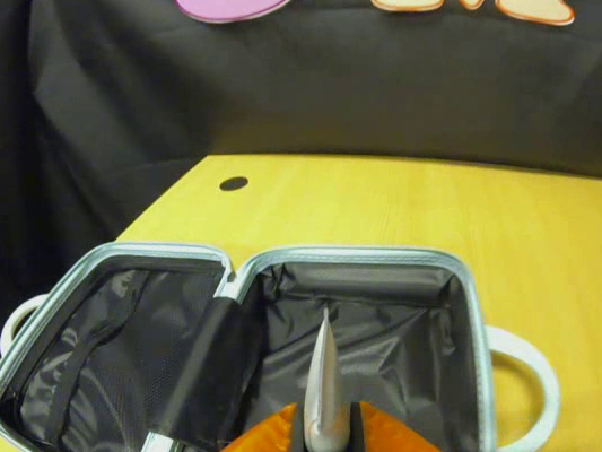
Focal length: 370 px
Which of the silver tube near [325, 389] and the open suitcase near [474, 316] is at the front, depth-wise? the silver tube
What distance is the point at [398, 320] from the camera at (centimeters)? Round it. about 34 cm
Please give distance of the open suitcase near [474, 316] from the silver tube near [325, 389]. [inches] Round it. about 8 in
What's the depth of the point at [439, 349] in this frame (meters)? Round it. about 0.30 m
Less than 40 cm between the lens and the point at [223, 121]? no
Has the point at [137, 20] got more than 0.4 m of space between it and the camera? yes
